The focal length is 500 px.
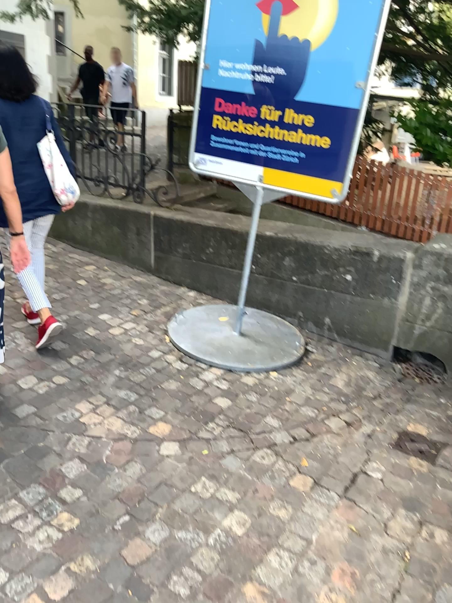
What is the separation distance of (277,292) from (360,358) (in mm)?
788

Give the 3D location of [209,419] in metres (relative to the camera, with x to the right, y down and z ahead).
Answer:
(-0.08, 0.63, 2.52)

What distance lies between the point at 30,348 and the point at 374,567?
2161 millimetres

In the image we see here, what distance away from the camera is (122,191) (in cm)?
454

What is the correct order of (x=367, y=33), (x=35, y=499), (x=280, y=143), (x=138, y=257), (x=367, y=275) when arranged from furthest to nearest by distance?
1. (x=138, y=257)
2. (x=367, y=275)
3. (x=280, y=143)
4. (x=367, y=33)
5. (x=35, y=499)

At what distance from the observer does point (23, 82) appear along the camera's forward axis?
2.75m

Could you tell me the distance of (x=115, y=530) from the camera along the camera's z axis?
1801 mm

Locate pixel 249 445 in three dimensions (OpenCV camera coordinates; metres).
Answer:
(0.11, 0.71, 2.36)

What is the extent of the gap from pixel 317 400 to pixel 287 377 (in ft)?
0.92

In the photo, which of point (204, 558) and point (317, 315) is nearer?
point (204, 558)

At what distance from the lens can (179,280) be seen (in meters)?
4.21

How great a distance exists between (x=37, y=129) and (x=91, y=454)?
1789mm

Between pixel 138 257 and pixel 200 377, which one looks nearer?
pixel 200 377

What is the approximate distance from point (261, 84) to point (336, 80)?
453mm

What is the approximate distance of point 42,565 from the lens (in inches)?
64.6

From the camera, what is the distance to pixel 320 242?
3.52 m

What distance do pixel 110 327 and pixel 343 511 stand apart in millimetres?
1923

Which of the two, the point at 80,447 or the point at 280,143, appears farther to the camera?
the point at 280,143

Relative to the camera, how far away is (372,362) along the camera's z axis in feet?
11.0

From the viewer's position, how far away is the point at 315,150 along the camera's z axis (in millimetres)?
2861

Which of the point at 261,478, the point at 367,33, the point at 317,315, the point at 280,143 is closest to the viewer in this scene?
the point at 261,478

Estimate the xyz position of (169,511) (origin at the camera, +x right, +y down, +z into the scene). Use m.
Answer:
(-0.21, 0.82, 1.91)

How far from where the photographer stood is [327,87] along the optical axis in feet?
8.96
